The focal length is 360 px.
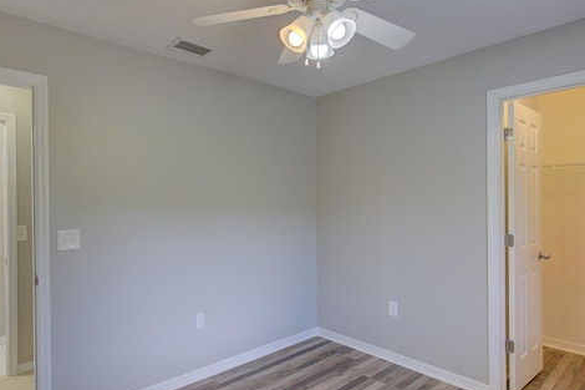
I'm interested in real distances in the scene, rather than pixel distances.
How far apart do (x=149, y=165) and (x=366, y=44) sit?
68.1 inches

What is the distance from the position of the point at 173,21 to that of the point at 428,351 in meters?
3.04

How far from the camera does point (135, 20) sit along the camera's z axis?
2.11m

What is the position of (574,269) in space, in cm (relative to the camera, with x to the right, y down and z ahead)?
(254, 68, 348)

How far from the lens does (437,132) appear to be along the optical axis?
9.63 ft

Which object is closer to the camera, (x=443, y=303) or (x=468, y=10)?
(x=468, y=10)

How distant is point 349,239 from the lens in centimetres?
353

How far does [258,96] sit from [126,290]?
6.44 ft

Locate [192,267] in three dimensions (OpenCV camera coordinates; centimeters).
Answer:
(-79, 57, 277)

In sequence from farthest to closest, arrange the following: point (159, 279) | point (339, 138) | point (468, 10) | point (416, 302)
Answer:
point (339, 138) → point (416, 302) → point (159, 279) → point (468, 10)

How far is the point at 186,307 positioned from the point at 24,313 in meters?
1.44

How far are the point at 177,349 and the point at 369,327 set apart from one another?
1719 millimetres

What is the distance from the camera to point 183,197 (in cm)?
274

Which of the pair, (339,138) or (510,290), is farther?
(339,138)

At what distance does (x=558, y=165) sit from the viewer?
3.55 m

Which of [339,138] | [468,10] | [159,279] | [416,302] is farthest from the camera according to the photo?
[339,138]

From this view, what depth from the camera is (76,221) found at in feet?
7.20

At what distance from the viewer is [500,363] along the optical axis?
2624mm

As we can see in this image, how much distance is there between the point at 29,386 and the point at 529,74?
4204mm

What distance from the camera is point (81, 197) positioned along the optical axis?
2223 mm

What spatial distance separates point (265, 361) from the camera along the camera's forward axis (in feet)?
10.2

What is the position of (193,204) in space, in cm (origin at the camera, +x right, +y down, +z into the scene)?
(-78, 8, 280)
